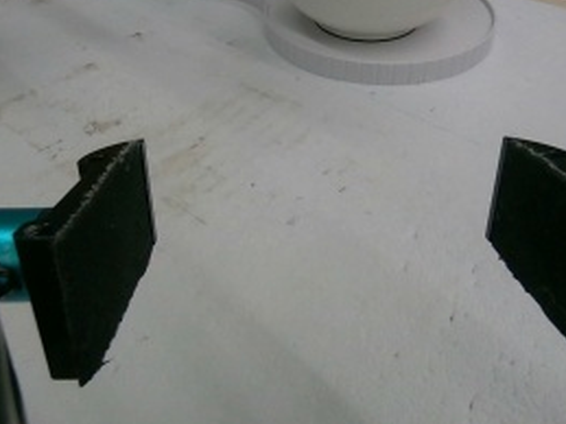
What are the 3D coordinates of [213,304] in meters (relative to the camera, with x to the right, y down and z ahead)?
(-0.028, 0.037, 0.190)

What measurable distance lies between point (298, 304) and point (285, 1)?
26.0cm

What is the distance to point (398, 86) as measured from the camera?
11.60 inches

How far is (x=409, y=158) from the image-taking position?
24.8cm

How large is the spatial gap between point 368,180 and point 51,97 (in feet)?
0.682

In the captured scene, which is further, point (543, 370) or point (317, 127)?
point (317, 127)

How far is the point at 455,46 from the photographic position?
302mm

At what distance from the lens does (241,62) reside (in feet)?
1.056

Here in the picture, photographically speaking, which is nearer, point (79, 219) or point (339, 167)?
point (79, 219)

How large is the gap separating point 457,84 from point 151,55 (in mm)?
208

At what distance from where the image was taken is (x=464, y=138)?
25.8cm

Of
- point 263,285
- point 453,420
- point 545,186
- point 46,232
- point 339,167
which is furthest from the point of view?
point 339,167

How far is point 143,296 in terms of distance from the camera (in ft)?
0.636

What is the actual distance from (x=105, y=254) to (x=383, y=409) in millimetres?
114

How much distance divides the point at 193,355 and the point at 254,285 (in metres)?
0.037

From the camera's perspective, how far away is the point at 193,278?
19.9 centimetres

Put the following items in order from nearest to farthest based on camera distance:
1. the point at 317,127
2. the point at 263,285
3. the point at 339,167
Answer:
the point at 263,285 → the point at 339,167 → the point at 317,127

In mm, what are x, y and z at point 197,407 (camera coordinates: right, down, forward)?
(-29, 66, 163)

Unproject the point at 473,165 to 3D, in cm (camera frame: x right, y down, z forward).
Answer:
(9.7, -2.4, 24.2)

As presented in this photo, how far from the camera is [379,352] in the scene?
174 millimetres

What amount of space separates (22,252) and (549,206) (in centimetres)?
9.4

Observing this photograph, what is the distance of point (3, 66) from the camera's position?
0.329 m

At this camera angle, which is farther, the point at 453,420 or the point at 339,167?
the point at 339,167
